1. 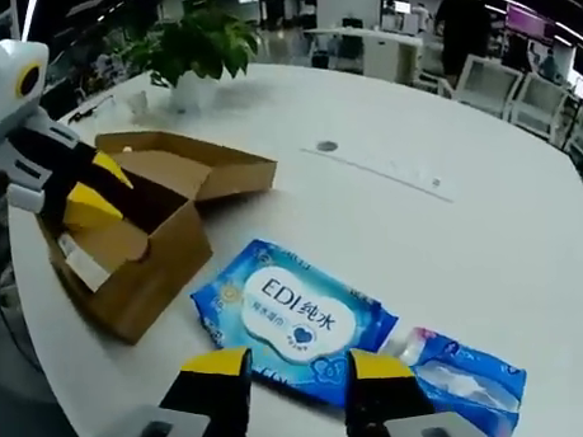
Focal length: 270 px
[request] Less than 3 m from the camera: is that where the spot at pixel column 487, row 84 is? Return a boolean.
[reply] True
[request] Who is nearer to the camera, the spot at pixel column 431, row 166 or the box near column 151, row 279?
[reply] The box near column 151, row 279
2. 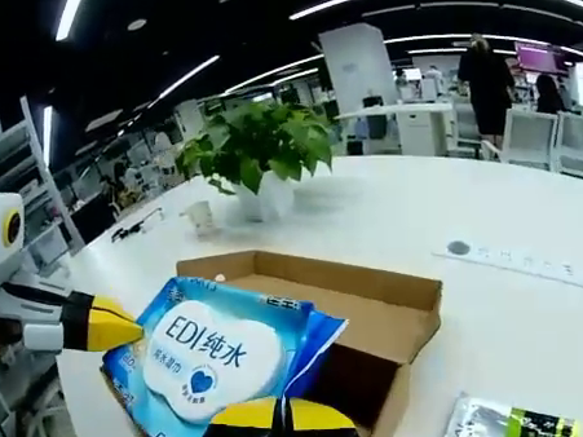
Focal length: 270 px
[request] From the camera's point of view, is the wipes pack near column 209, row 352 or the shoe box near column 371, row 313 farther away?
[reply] The shoe box
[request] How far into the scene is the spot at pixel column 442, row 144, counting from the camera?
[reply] ~2.942 m
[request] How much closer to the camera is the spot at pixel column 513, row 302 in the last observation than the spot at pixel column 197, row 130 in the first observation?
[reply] 0.331 m
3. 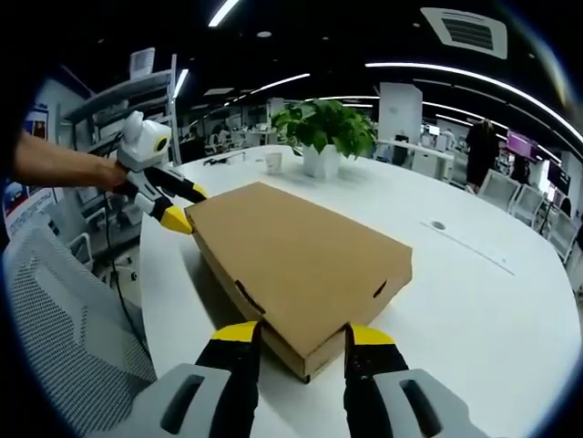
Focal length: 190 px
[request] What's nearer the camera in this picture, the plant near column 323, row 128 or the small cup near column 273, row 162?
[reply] The plant
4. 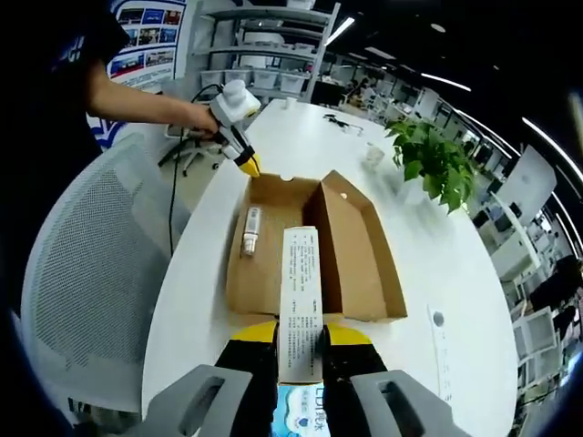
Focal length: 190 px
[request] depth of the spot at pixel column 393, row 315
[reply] ~0.309 m
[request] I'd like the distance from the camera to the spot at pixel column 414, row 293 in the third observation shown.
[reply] ~0.235 m
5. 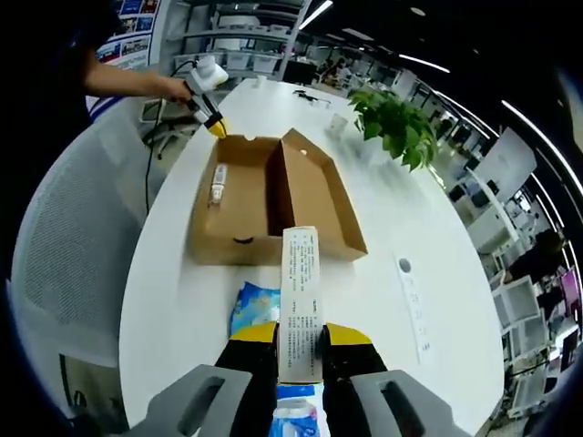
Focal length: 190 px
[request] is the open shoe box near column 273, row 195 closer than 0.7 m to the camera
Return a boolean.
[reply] True
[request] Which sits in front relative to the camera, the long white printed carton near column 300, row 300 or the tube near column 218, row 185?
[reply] The long white printed carton
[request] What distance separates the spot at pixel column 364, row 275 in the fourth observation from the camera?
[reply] ~0.329 m
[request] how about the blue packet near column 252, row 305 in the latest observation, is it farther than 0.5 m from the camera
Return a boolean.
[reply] False
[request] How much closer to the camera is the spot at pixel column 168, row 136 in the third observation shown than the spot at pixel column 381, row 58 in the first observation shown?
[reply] 2.317 m
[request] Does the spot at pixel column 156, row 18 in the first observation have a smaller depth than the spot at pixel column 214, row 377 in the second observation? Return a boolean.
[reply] False
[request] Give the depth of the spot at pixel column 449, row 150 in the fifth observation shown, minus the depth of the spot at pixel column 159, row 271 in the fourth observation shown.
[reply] 3.359 m
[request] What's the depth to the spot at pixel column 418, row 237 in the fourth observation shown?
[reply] ~0.516 m
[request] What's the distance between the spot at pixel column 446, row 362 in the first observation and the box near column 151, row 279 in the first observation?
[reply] ~0.277 m
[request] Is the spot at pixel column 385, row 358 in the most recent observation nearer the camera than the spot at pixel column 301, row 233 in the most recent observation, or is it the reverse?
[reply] The spot at pixel column 301, row 233 in the most recent observation
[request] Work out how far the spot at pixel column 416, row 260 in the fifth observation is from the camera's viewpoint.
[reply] ~0.452 m
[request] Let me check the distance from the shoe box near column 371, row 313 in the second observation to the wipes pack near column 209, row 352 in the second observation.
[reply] ~0.210 m
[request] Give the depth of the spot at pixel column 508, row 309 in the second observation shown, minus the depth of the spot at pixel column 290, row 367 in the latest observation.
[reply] 0.168 m
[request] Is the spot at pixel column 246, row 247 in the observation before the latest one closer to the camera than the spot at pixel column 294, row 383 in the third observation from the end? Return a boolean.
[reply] False
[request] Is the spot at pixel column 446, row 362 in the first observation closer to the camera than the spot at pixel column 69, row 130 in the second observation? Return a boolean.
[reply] True
